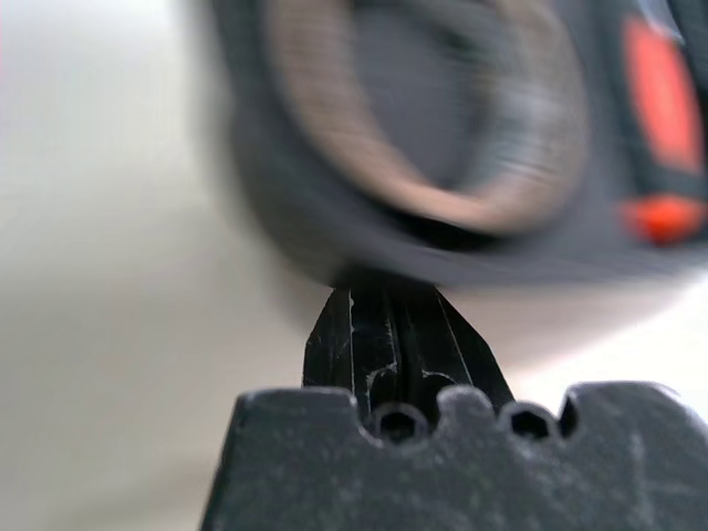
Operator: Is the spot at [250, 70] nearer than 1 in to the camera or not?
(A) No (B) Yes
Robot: A
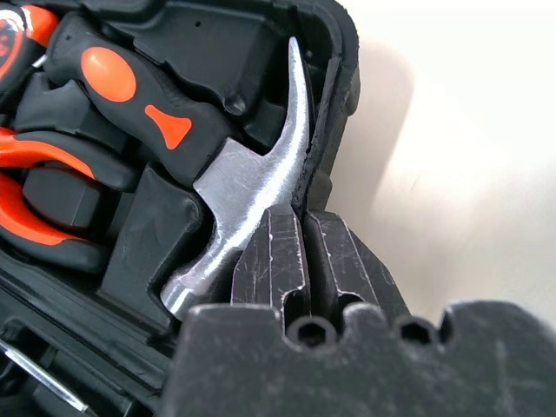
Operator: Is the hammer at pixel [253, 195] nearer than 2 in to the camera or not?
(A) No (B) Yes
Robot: A
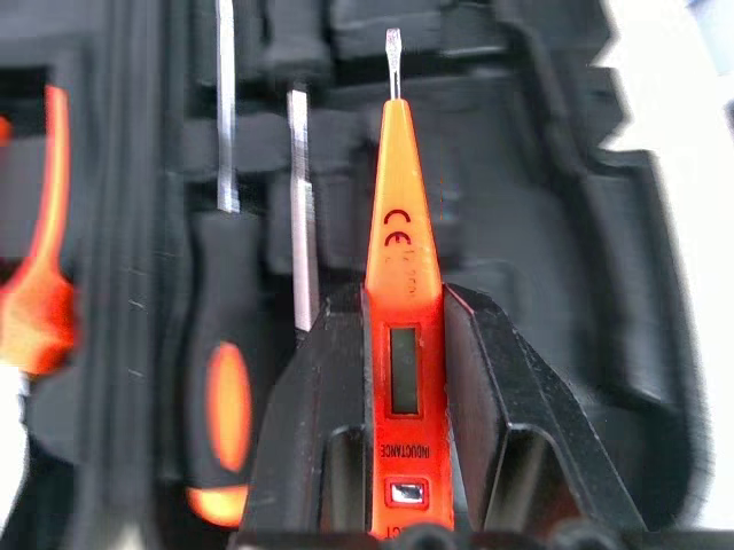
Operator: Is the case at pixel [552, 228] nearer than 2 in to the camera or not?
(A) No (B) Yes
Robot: A
